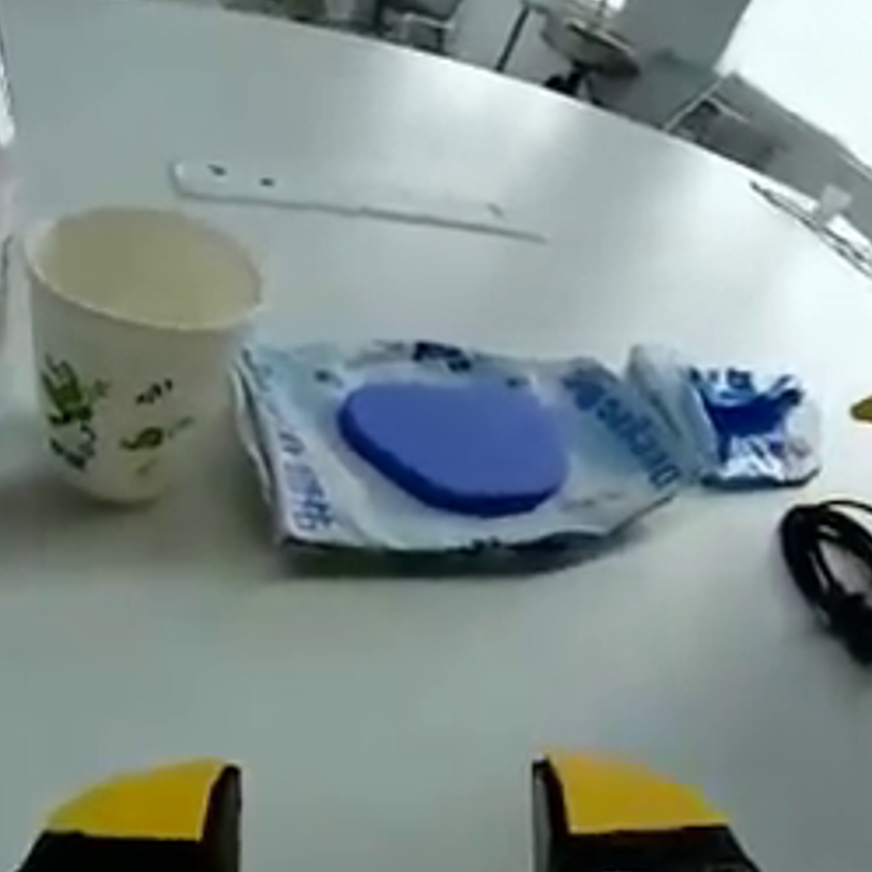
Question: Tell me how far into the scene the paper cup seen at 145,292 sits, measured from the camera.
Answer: approximately 234 millimetres

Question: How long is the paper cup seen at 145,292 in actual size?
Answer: approximately 94 millimetres

